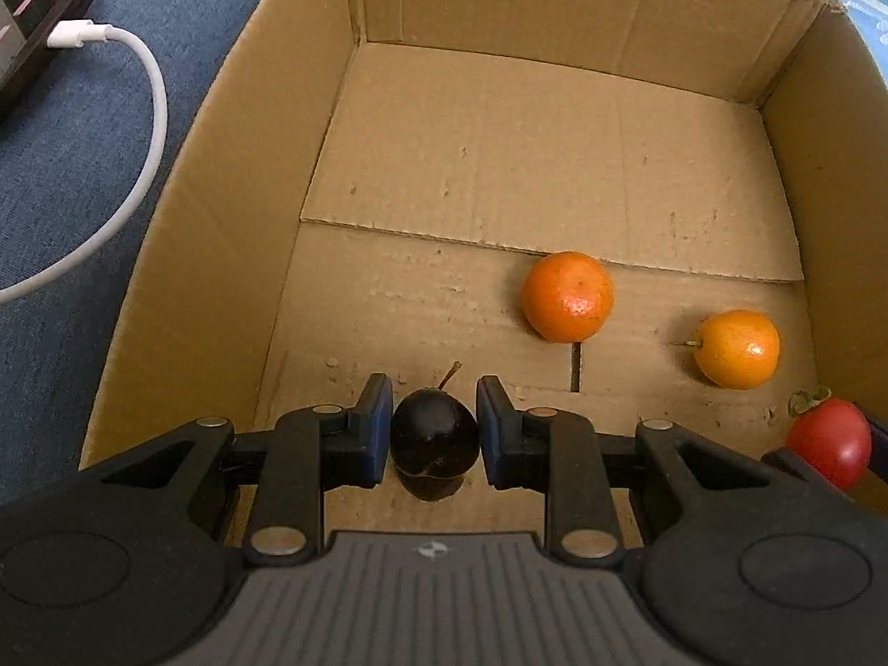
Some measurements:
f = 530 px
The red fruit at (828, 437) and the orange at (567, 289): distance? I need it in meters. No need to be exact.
0.12 m.
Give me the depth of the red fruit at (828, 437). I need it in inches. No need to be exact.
5 in.
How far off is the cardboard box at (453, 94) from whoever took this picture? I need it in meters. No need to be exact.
0.28 m.
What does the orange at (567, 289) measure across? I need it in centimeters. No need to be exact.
4 cm.
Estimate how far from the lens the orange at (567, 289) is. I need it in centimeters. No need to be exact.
21 cm.
